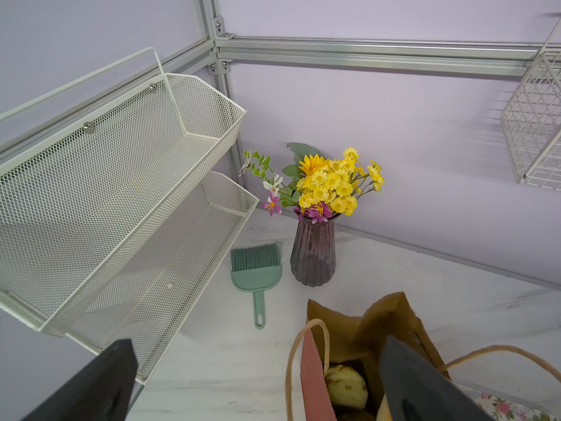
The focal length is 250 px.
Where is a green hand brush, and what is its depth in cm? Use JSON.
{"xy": [257, 270], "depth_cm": 59.4}
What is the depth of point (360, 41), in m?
0.395
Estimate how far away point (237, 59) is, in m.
0.513
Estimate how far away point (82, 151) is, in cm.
30.5
